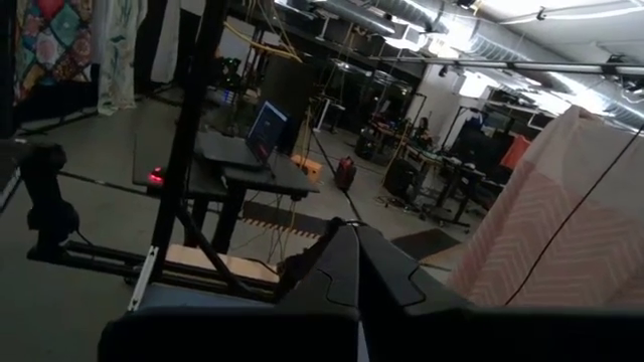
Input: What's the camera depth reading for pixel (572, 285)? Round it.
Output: 1.6 m
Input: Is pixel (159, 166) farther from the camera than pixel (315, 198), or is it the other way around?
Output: pixel (315, 198)
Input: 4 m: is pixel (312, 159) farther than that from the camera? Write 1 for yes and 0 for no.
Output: 1
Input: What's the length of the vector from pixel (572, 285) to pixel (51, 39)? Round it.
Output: 4.6 m
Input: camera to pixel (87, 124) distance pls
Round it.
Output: 3.9 m
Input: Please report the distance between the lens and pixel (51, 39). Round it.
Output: 3.2 m
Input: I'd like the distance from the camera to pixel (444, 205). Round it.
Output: 5.2 m
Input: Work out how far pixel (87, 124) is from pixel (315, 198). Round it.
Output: 2.9 m
